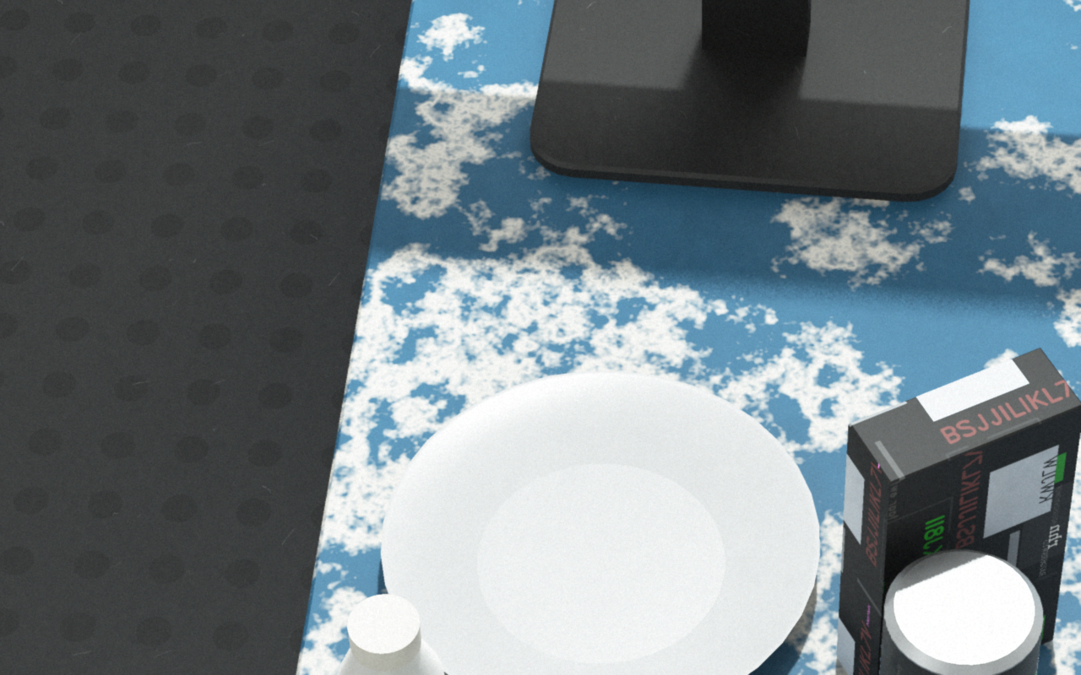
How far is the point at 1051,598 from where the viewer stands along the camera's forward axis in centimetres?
153.7

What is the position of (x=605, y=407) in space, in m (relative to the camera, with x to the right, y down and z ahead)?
(0.031, 0.034, 1.644)

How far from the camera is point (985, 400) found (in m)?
1.44

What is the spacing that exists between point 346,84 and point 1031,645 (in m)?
1.37

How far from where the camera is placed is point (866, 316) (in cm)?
169.5

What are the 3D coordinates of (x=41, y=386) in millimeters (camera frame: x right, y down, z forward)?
(-365, 36, 2518)

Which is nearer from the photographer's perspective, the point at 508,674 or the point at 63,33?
the point at 508,674

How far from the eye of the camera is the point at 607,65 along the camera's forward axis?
1.80 metres

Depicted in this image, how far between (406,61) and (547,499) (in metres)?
0.31

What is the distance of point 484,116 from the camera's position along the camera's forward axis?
179.3cm

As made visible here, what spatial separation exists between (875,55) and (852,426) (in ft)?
1.35

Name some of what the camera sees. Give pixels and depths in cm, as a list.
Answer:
- plate (602, 532): 160.9 cm

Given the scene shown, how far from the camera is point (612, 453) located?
1637 mm

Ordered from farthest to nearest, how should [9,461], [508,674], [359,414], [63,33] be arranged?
[63,33] > [9,461] > [359,414] > [508,674]

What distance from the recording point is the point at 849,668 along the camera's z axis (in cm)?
155.2

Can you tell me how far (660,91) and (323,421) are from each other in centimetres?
75.7

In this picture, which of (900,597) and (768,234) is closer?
(900,597)

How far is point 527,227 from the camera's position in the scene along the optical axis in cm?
174.2
